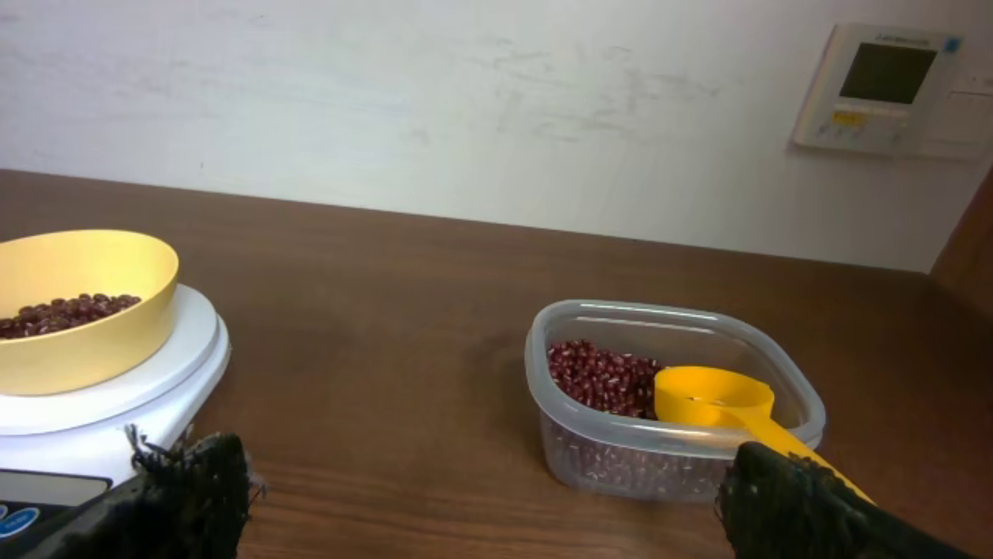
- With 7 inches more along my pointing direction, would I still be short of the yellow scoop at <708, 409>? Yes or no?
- no
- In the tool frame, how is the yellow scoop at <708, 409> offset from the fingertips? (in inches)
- In the end effector's own frame, reaching the yellow scoop at <708, 409> takes a move of 4.5 inches to the right, 4.1 inches down and 5.7 inches forward.
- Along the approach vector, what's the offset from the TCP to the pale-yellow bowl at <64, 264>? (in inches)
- About 8.7 inches, forward only.
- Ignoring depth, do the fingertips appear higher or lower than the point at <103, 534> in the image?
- The fingertips are higher in the image.
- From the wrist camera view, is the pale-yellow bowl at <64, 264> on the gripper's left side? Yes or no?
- yes
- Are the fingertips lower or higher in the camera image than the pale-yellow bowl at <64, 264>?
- In the camera image, the fingertips appear lower than the pale-yellow bowl at <64, 264>.
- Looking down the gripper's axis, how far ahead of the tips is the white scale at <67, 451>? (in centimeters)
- About 12.3 centimeters along the axis.
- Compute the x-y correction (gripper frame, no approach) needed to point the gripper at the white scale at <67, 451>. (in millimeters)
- The in-plane displacement from the gripper axis to the white scale at <67, 451> amounts to 219 millimeters to the left and 116 millimeters down.
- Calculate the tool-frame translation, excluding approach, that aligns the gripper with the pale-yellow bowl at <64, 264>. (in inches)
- It's 10.9 inches to the left and 2.1 inches down.
